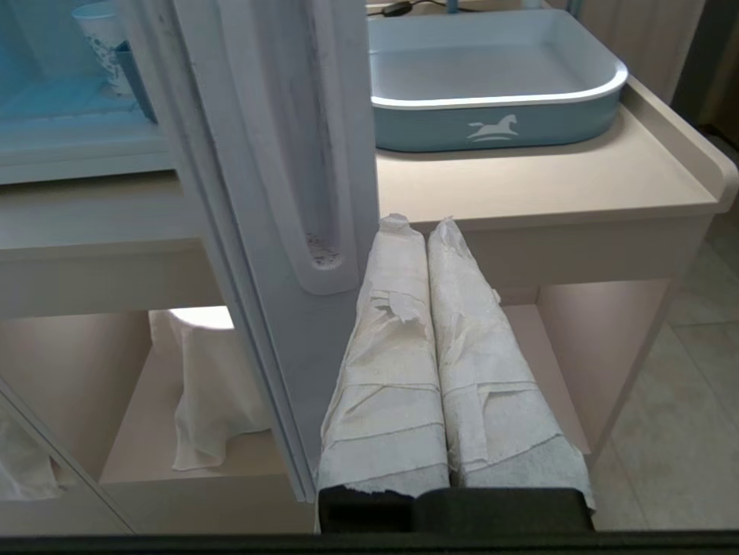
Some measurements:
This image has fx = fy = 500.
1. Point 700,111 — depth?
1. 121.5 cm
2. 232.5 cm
2
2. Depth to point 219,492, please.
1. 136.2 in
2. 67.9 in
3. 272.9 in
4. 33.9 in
4
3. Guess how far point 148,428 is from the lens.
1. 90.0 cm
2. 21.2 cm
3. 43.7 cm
1
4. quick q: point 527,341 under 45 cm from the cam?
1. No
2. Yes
1
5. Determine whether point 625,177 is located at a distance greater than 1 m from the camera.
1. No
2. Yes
1
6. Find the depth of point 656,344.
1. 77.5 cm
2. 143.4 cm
2
